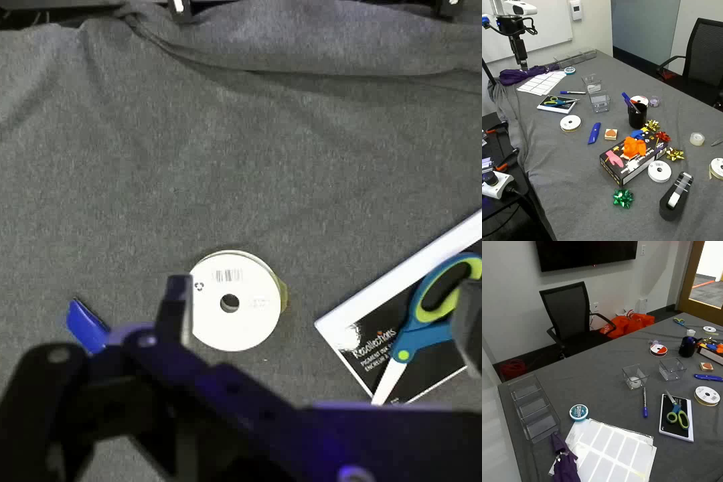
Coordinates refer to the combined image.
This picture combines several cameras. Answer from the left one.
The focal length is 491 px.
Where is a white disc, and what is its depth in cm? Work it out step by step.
Pixel: (244, 320)
Endpoints: (238, 250), (239, 351)
Apparent span = √((239 − 238)² + (351 − 250)²) = 101 px
Actual span ≈ 10.4 cm
Distance from the camera = focal length × actual span ÷ apparent span = 491 × 10.4 ÷ 101 = 50.6 cm
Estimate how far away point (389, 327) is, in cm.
47.7
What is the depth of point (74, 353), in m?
0.108
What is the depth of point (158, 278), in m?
0.506
